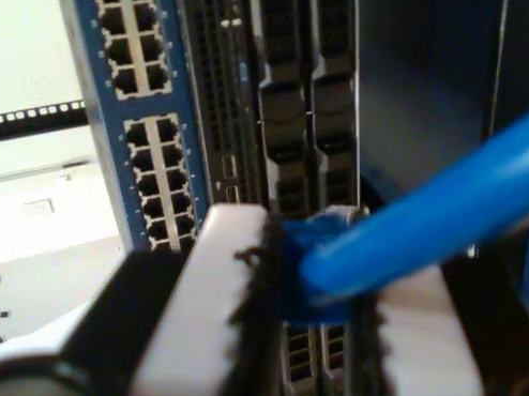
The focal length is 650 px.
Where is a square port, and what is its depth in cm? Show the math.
Position in the image: (112, 18)
Endpoints: (112, 8), (112, 34)
Apparent span = 34 - 8 = 26 px
Actual span ~ 1.2 cm
Distance from the camera = focal length * actual span / apparent span = 650 * 1.2 / 26 = 30.0 cm
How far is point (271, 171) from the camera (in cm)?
35.7
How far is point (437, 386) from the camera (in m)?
0.068
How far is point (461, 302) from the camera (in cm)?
8.3
